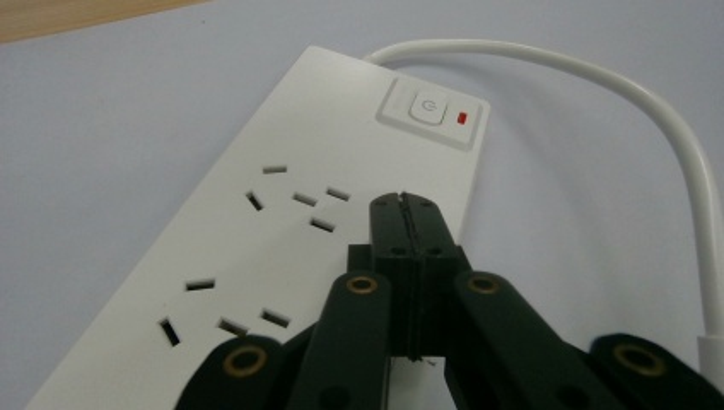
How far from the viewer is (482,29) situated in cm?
22.6

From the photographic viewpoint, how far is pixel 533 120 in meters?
0.188

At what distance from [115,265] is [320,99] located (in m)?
0.095

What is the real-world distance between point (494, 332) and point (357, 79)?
4.76 inches

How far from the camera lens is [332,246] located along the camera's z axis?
0.368 ft

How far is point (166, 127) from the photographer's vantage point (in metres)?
0.163

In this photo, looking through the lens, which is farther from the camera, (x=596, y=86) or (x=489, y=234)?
(x=596, y=86)

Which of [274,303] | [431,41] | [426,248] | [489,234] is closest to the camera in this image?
[426,248]

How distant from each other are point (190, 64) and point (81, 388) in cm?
15.3

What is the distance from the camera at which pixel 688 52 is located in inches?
9.28

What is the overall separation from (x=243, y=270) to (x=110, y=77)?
137 millimetres

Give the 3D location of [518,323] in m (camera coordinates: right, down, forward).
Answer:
(0.026, 0.020, 0.061)

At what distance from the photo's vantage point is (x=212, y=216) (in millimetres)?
114

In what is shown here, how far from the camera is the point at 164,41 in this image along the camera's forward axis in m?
0.192

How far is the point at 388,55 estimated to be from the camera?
18.8cm

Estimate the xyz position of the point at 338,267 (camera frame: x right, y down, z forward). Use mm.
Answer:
(-7, 18, 108)

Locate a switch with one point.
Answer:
[432,110]

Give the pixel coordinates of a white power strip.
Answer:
(282, 231)

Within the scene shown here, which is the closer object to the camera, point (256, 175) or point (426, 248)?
point (426, 248)
